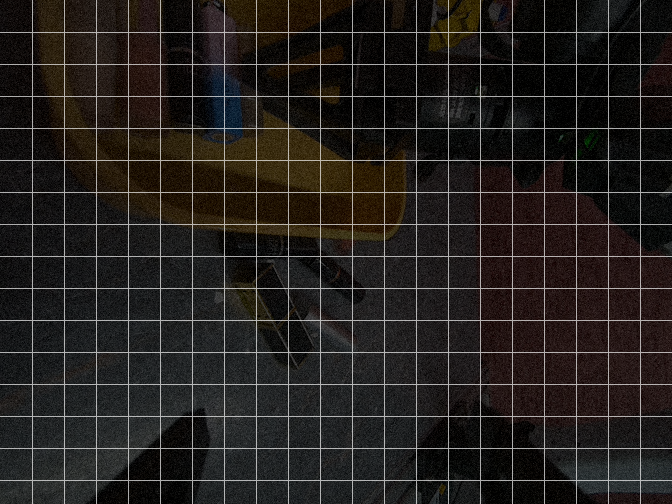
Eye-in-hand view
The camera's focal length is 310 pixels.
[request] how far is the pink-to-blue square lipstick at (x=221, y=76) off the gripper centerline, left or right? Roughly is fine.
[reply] 70mm left
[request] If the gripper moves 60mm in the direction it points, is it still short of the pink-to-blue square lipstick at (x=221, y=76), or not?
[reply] yes
